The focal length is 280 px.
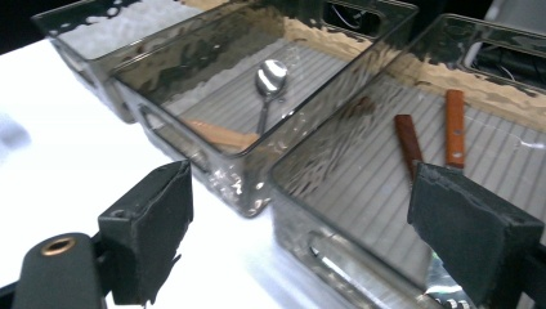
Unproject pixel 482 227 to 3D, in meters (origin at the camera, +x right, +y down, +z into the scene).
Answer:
(0.050, 0.017, 0.066)

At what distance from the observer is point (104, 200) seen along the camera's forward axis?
0.781 ft

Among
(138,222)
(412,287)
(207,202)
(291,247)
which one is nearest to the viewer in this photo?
(138,222)

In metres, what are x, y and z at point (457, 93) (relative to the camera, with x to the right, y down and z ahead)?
(0.187, -0.062, 0.281)

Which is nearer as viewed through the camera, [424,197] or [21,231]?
[424,197]

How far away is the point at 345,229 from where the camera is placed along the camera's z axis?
20.7 centimetres

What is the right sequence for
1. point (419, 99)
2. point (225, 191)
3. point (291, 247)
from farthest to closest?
1. point (419, 99)
2. point (225, 191)
3. point (291, 247)

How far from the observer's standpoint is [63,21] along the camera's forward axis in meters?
0.333

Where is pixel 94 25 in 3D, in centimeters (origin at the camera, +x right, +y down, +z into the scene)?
(-23.0, -16.7, 35.9)

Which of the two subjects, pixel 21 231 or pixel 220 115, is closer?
pixel 21 231

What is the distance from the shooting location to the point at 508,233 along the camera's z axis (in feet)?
0.196

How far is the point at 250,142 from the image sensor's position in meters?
0.256

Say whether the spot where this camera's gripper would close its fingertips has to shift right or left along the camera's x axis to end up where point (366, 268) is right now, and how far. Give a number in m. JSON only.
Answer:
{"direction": "right", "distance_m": 0.034}

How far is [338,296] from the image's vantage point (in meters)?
0.178

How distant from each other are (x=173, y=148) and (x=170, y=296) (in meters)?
0.110

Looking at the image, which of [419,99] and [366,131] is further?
[419,99]

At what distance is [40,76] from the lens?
37.7 centimetres

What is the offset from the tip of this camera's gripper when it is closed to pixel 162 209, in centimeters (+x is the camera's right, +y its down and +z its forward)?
(-3.8, 0.8, -3.9)

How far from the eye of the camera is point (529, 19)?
1.188 meters

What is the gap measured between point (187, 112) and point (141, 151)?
0.065 m

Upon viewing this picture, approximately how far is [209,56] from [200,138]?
172 mm

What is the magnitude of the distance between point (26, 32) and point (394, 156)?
635mm

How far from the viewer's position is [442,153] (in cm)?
24.9

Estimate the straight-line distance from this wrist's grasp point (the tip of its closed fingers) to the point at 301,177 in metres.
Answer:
0.080

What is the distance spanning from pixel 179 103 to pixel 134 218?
27.0 cm

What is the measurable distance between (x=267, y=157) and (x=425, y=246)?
12.8cm

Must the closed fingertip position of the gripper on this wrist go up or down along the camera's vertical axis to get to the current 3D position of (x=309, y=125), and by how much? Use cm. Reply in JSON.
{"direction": "up", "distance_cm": 2.9}
